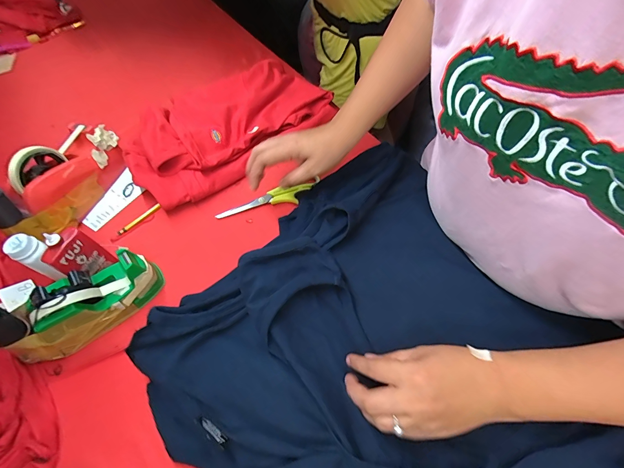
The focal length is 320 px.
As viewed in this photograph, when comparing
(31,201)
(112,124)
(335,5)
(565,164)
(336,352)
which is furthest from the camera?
(112,124)

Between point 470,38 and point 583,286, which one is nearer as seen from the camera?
point 470,38

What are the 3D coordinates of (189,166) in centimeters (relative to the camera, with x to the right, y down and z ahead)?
(-22.4, -12.4, 57.5)

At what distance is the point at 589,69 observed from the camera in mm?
183

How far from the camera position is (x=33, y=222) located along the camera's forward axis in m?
0.498

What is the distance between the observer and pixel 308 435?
35.7cm

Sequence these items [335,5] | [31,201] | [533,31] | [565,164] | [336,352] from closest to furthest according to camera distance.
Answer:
1. [533,31]
2. [565,164]
3. [336,352]
4. [31,201]
5. [335,5]

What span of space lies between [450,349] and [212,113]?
22.56 inches

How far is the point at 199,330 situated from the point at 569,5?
0.437 metres

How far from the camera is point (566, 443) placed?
307 mm

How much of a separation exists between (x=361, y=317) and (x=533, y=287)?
0.641 feet

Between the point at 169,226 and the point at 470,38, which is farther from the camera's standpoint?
the point at 169,226

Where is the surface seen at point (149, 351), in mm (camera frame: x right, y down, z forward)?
(-199, 144, 387)

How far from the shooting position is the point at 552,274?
29.2 centimetres

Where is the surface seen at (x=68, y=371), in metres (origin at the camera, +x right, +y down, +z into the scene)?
(-0.332, 0.188, 0.431)

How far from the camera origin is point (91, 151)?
56.7 cm

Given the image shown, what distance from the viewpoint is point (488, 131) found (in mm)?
253

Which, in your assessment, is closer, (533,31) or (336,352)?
(533,31)

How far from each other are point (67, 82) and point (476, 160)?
3.448 ft

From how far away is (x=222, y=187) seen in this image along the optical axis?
57.0 centimetres

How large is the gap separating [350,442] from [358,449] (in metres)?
0.011

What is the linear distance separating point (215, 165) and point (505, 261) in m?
0.468

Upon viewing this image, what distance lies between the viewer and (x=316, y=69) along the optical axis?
1450 mm
